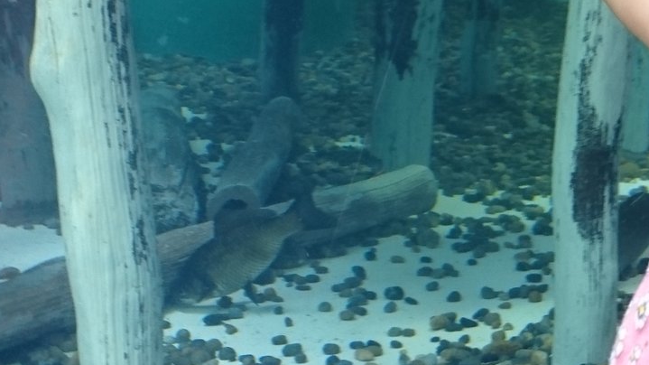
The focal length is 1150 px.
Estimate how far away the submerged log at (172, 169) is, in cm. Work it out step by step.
Edge pixels: (156, 87), (182, 227)
Actual span ≈ 17.7 cm
Span in pixels = √((182 − 156)² + (227 − 87)²) = 142 px
Depth = focal length × actual span / span in pixels = 1150 × 17.7 / 142 = 143.3 cm
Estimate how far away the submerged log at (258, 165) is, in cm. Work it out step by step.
Edge pixels: (276, 98), (213, 217)
Actual span ≈ 17.4 cm
Span in pixels = √((276 − 213)² + (217 − 98)²) = 135 px
Depth = focal length × actual span / span in pixels = 1150 × 17.4 / 135 = 148.2 cm
